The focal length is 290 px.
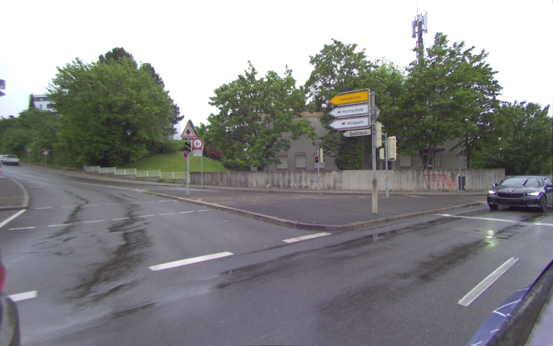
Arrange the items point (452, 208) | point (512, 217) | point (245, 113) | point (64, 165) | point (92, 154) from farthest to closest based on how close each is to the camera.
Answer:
1. point (64, 165)
2. point (92, 154)
3. point (245, 113)
4. point (452, 208)
5. point (512, 217)

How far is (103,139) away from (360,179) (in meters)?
31.2

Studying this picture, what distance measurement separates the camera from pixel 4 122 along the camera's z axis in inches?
3015

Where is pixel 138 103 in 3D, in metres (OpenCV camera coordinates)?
(-18.46, -8.71, 39.42)

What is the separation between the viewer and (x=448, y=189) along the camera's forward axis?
25.9 metres

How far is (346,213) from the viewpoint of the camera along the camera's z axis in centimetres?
960

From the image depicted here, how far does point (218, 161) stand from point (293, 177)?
29801 mm

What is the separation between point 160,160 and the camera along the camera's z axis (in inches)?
1785

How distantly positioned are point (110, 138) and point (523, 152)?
2279 inches

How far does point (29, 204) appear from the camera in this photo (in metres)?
11.3

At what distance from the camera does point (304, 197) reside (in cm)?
1489

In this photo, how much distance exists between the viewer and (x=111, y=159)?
127ft

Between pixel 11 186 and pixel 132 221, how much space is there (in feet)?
53.1

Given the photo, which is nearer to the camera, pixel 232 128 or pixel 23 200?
pixel 23 200

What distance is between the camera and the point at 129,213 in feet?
31.7

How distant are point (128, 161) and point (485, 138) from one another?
46499 mm

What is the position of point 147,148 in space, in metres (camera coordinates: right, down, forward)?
(-20.81, -3.38, 47.54)

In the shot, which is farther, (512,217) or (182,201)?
(182,201)

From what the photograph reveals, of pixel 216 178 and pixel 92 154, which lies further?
pixel 92 154

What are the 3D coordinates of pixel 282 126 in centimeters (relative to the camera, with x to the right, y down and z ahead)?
(96, -404, 2795)

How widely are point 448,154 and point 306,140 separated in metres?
16.4

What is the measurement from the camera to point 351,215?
9227 mm

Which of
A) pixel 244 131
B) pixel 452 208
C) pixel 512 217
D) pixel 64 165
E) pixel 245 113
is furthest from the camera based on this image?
pixel 64 165
